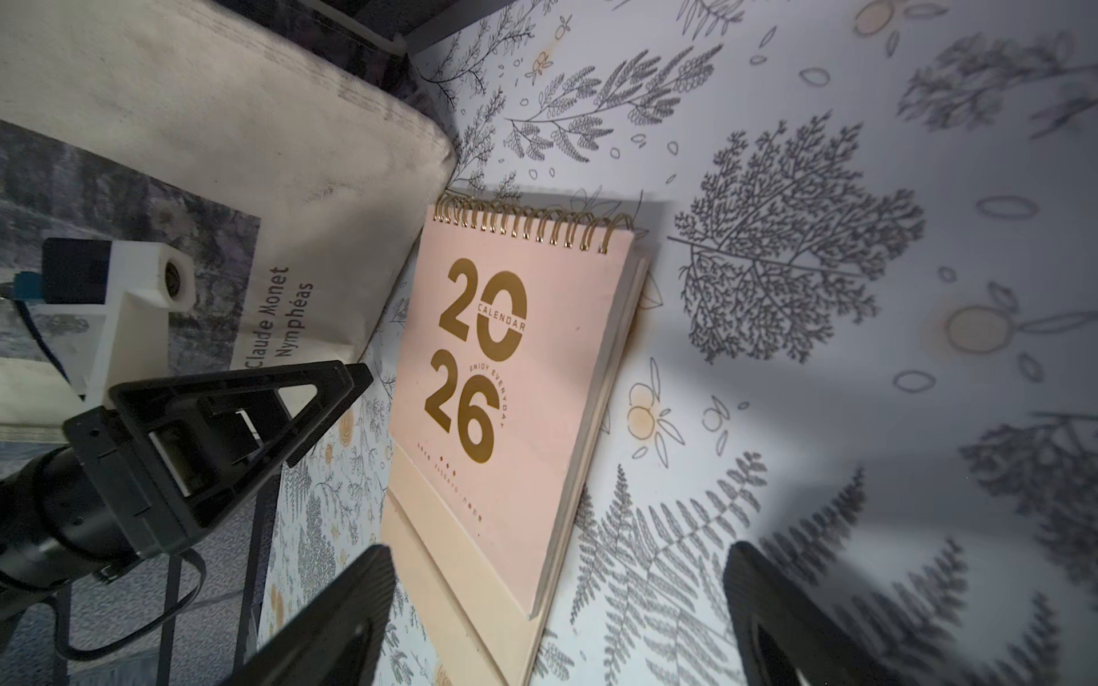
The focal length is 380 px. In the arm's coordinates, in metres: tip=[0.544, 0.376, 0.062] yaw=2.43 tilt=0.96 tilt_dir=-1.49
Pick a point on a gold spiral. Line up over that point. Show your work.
Gold spiral: pixel (482, 215)
Spot straight below the gripper: (649, 529)
Error right in the image ≈ -0.076 m
Error up in the image ≈ 0.120 m
Image right, in the arm's axes = (cos(yaw), sin(yaw)) = (cos(2.43), sin(2.43)) = (-0.757, 0.653)
Image up, in the arm's axes = (-sin(yaw), cos(yaw)) = (-0.653, -0.757)
Move = error right · image right + error up · image up = -0.076 · (-0.757, 0.653) + 0.120 · (-0.653, -0.757) = (-0.021, -0.140) m
New position = tip + move = (0.544, 0.376) + (-0.021, -0.140) = (0.523, 0.236) m
Distance to move = √((-0.021)² + (-0.140)²) = 0.142 m
Lined up before moving (within 0.02 m)? 0.142 ≥ 0.02, so no
